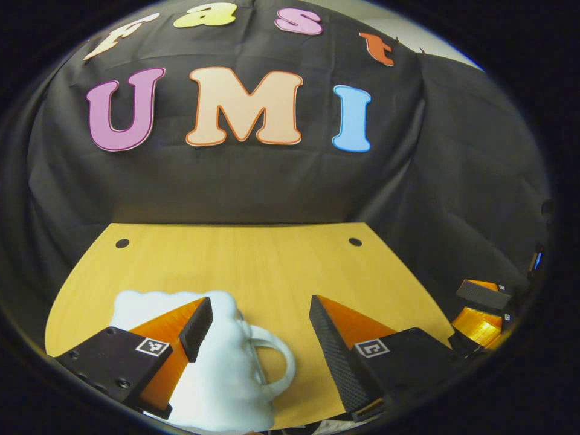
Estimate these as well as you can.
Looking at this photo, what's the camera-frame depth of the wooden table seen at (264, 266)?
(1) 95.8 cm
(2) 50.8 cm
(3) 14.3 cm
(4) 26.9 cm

(2) 50.8 cm

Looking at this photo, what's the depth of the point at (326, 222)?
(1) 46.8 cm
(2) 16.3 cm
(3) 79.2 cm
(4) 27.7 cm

(3) 79.2 cm

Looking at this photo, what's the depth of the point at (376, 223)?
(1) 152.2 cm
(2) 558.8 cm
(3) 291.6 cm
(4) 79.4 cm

(4) 79.4 cm

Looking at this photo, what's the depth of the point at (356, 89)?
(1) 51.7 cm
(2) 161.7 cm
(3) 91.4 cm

(1) 51.7 cm

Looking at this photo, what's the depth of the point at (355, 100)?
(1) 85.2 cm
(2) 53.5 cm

(2) 53.5 cm

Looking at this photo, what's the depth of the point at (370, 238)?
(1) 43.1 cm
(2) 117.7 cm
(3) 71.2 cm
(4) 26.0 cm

(3) 71.2 cm

